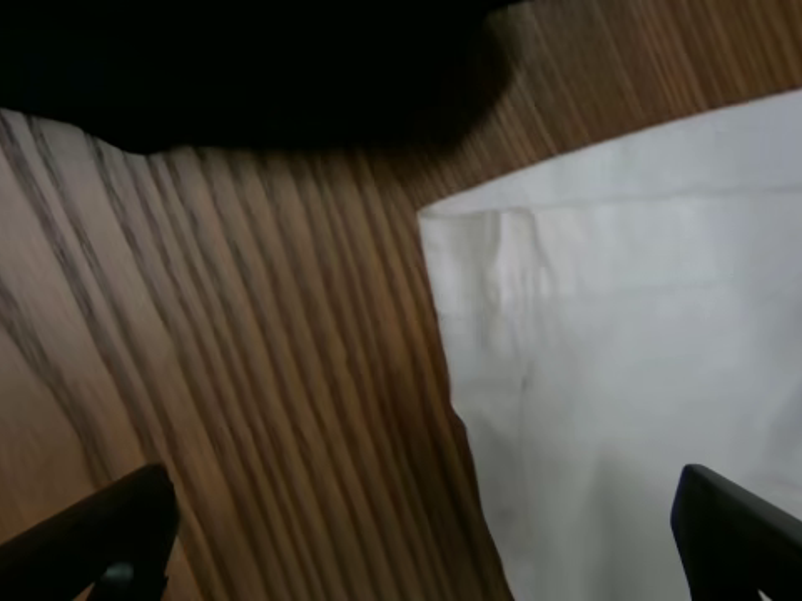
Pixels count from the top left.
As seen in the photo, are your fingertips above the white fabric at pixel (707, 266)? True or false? False
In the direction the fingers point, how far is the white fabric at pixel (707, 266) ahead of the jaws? Approximately 0.069 metres
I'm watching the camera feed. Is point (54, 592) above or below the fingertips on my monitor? Below
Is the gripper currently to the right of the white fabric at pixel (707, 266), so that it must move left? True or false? False
